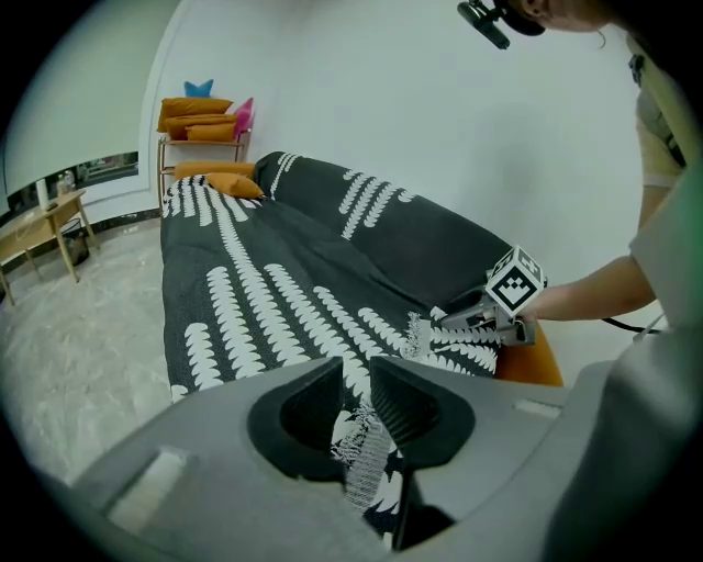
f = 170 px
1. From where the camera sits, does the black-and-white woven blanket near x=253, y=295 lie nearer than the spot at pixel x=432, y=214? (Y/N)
Y
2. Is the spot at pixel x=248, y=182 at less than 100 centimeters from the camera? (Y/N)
Y
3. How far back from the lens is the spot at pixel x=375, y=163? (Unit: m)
0.567 meters
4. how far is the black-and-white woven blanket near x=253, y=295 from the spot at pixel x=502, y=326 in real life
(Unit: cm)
44.7 centimeters
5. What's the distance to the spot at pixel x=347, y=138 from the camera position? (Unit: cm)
60.5 centimeters
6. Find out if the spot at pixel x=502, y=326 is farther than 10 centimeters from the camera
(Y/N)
Y
